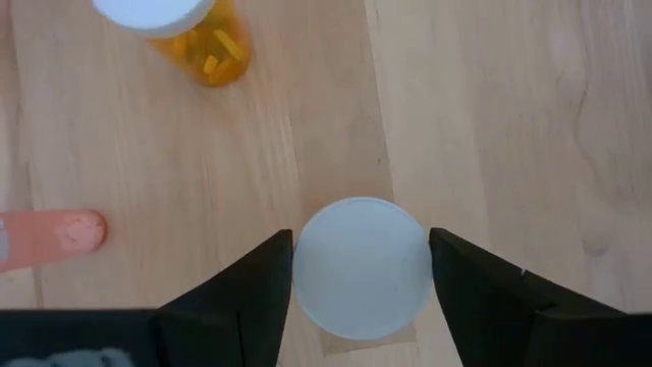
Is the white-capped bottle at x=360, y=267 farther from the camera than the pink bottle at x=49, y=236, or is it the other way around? The pink bottle
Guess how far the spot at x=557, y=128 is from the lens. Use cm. Approximately 17.2 cm
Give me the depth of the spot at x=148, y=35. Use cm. Approximately 11.0 cm
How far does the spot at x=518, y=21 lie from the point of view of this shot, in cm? Approximately 17.4 cm
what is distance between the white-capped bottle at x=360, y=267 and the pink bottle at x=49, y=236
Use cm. Approximately 13.1 cm
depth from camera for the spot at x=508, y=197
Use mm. Approximately 171 mm
